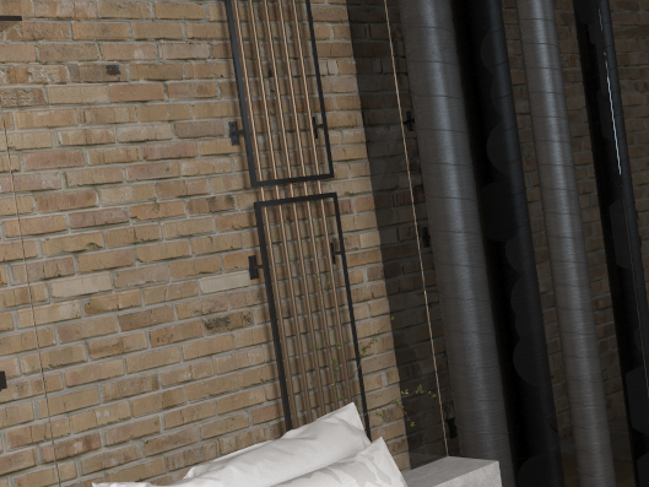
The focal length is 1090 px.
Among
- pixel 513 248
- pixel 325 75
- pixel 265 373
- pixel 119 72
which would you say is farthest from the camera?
pixel 513 248

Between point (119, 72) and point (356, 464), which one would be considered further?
point (119, 72)

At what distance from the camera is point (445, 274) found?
4.35 meters

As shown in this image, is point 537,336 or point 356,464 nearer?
point 356,464

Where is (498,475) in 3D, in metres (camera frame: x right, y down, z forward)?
(0.55, 0.73, 3.44)

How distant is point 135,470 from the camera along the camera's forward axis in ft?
9.14

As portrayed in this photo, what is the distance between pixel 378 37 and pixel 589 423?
5.23ft

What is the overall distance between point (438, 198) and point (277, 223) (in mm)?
1294

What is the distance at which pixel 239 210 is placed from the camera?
309cm

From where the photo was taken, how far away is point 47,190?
2.68m

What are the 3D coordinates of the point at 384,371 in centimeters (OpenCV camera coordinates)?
(19, 40, 343)

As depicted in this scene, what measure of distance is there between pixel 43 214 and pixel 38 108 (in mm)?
263

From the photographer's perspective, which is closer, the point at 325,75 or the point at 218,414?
the point at 218,414

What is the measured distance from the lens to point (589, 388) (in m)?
3.97

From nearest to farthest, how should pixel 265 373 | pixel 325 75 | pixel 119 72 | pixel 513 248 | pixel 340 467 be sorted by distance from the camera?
pixel 340 467 < pixel 119 72 < pixel 265 373 < pixel 325 75 < pixel 513 248

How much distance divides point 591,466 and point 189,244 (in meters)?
1.87

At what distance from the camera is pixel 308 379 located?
10.5ft

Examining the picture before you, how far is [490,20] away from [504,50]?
0.46 ft

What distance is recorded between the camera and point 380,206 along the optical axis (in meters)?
3.48

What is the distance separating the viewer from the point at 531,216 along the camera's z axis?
14.2 ft

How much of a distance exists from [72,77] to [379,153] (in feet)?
3.63

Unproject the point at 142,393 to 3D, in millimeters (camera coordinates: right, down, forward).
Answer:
(-476, 393, 2820)

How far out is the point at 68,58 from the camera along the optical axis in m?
2.75
